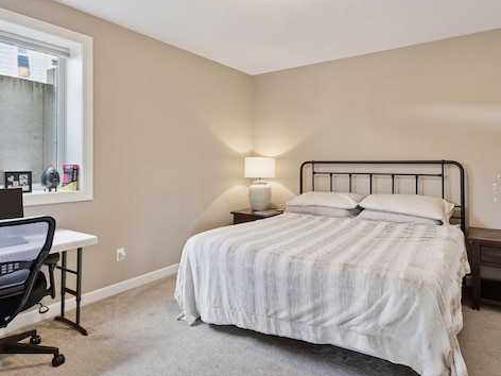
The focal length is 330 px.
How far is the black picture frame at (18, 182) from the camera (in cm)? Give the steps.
Endpoints: (4, 181), (32, 181)
Physical size: about 21.8 cm
Apparent size = 32 - 4 = 28 px
Depth = focal length * physical size / apparent size = 330 * 21.8 / 28 = 256.9 cm
